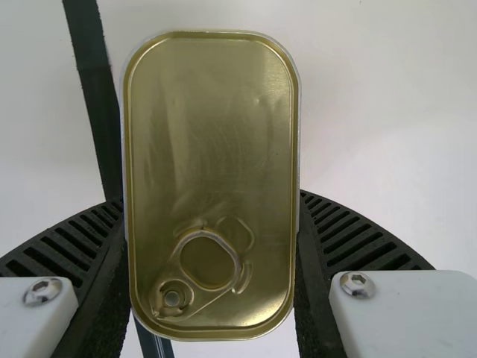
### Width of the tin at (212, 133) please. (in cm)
5.3 cm wide.

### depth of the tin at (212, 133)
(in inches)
The depth is 3.5 in.

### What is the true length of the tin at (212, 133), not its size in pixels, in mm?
About 94 mm, I think.

